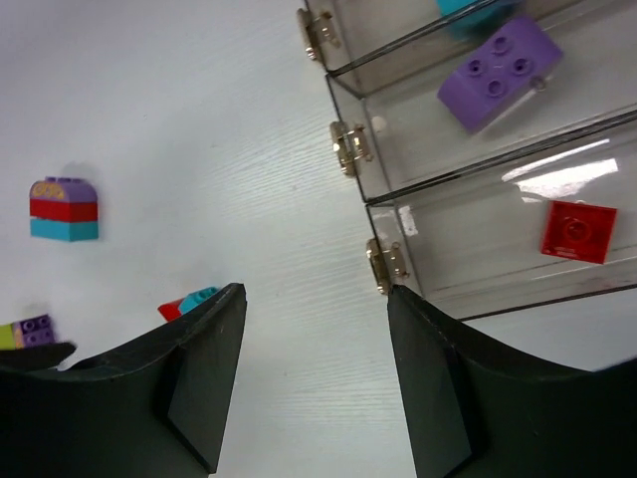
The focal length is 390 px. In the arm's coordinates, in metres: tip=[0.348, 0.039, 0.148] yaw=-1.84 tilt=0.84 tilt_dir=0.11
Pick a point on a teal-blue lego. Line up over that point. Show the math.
Teal-blue lego: at (50, 229)
Going straight down, the gripper lands at: (383, 256)
Offset right in the image ≈ -0.346 m
Offset up in the image ≈ 0.009 m
Image right, in the arm's axes = (cos(yaw), sin(yaw)) = (cos(-1.84), sin(-1.84)) = (-0.266, -0.964)
Image up, in the arm's axes = (-sin(yaw), cos(yaw)) = (0.964, -0.266)
Move = offset right × image right + offset up × image up = -0.346 × (-0.266, -0.964) + 0.009 × (0.964, -0.266) = (0.101, 0.331) m
New position = tip + move = (0.348, 0.039) + (0.101, 0.331) = (0.449, 0.370) m
Length of the move = √(0.101² + 0.331²) = 0.346 m
Lined up before the move (within 0.02 m)? 0.346 ≥ 0.02, so no
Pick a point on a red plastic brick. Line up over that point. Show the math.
Red plastic brick: at (578, 233)
Going straight down, the gripper lands at: (383, 256)
Offset right in the image ≈ 0.108 m
Offset up in the image ≈ 0.015 m
Image right, in the arm's axes = (cos(yaw), sin(yaw)) = (cos(-1.84), sin(-1.84)) = (-0.266, -0.964)
Image up, in the arm's axes = (-sin(yaw), cos(yaw)) = (0.964, -0.266)
Move = offset right × image right + offset up × image up = 0.108 × (-0.266, -0.964) + 0.015 × (0.964, -0.266) = (-0.014, -0.108) m
New position = tip + move = (0.348, 0.039) + (-0.014, -0.108) = (0.334, -0.069) m
Length of the move = √((-0.014)² + (-0.108)²) = 0.109 m
Lined up before the move (within 0.02 m)? 0.109 ≥ 0.02, so no
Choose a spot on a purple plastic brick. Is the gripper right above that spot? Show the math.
Purple plastic brick: at (519, 57)
Going straight down, the gripper lands at: (383, 256)
Offset right in the image ≈ 0.073 m
Offset up in the image ≈ 0.110 m
Image right, in the arm's axes = (cos(yaw), sin(yaw)) = (cos(-1.84), sin(-1.84)) = (-0.266, -0.964)
Image up, in the arm's axes = (-sin(yaw), cos(yaw)) = (0.964, -0.266)
Move = offset right × image right + offset up × image up = 0.073 × (-0.266, -0.964) + 0.110 × (0.964, -0.266) = (0.087, -0.100) m
New position = tip + move = (0.348, 0.039) + (0.087, -0.100) = (0.435, -0.061) m
Length of the move = √(0.087² + (-0.100)²) = 0.133 m
Lined up (within 0.02 m)? 0.133 ≥ 0.02, so no
